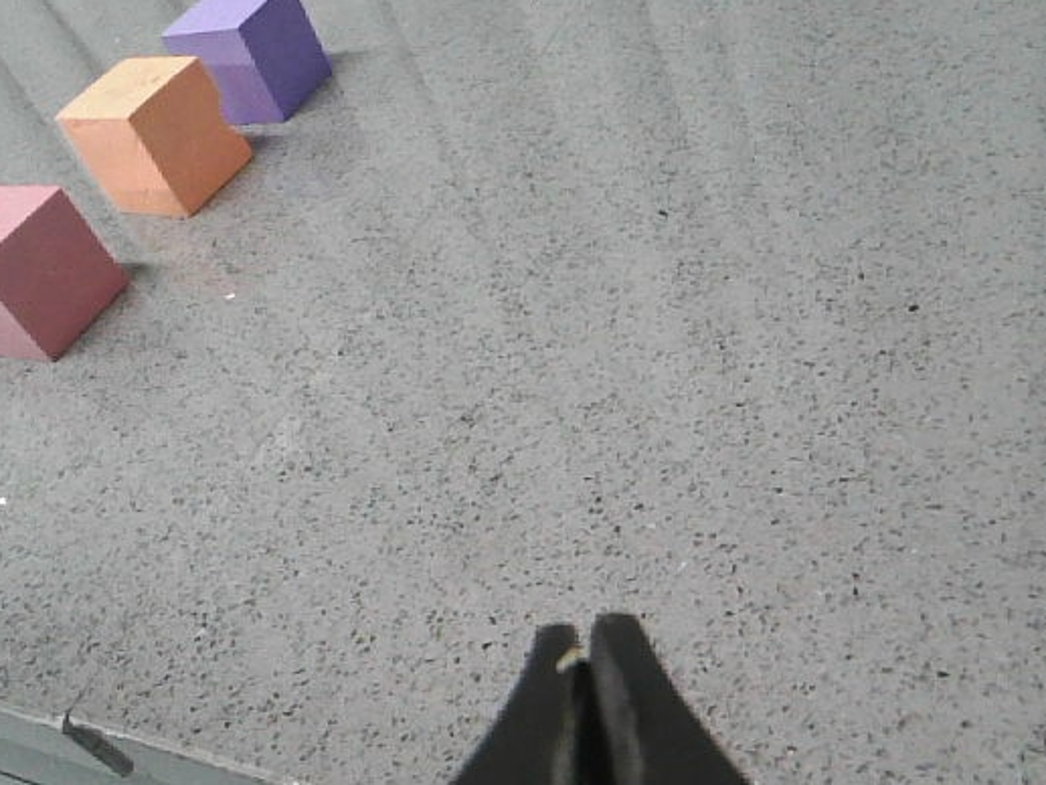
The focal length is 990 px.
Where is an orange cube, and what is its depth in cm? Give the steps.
Pixel: (148, 128)
Edges: (109, 70), (207, 198)
Span in the image = √((207 − 109)² + (198 − 70)²) = 161 px
True span ≈ 8.6 cm
Depth = focal length × true span ÷ span in the image = 990 × 8.6 ÷ 161 = 52.9 cm
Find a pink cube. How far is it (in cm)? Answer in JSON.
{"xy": [31, 276], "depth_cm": 46.6}
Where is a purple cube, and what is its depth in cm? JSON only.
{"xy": [247, 31], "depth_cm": 56.9}
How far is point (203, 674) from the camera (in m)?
0.33
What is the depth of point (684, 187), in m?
0.45
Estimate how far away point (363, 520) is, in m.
0.36
